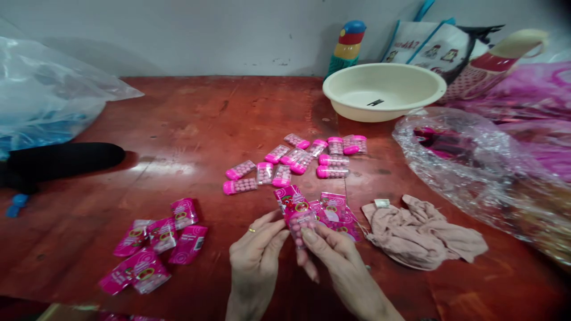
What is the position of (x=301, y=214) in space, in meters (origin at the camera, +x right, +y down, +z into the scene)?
(0.018, 0.099, 0.189)

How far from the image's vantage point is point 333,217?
28.0cm

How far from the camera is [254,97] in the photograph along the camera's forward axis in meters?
0.530

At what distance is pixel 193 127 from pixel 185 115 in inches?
3.53

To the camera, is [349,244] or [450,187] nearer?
[349,244]

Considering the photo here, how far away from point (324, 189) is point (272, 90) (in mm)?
530

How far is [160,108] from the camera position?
0.517 meters

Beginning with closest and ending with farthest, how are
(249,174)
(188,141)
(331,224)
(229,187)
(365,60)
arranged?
(331,224), (229,187), (249,174), (188,141), (365,60)

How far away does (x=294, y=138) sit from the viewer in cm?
39.1

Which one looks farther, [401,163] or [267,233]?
[401,163]

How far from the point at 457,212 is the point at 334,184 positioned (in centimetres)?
24.4

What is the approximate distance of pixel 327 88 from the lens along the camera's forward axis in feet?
1.294

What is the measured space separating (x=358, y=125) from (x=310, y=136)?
0.542ft

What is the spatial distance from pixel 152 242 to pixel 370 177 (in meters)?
0.468

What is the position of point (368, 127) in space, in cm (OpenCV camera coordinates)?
(24.7, -13.3, 43.5)

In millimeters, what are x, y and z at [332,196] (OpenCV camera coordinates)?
(96, 107, 306)

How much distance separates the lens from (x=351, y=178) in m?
0.331

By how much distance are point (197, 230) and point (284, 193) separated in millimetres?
205

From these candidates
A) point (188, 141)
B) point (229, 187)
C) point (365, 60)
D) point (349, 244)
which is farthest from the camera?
point (365, 60)

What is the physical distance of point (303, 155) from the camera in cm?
35.9

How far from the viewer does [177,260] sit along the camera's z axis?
234 millimetres

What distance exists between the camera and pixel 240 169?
13.32 inches

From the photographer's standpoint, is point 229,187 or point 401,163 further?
point 401,163
